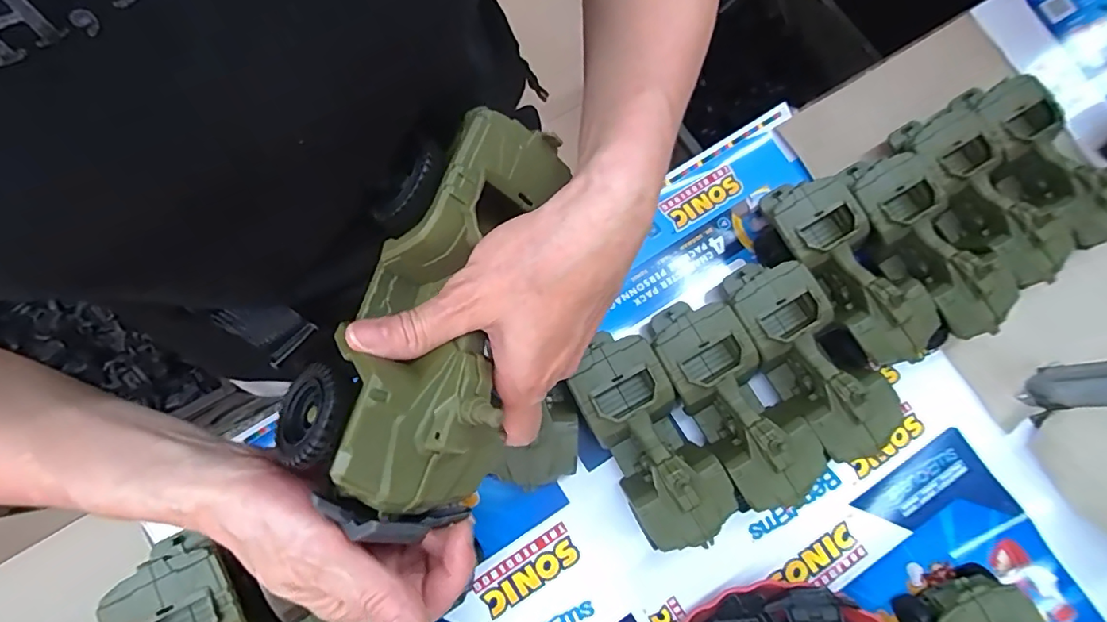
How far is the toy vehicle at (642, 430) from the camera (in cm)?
46.6
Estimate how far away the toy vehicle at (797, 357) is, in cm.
48.6
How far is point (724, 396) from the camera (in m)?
0.44
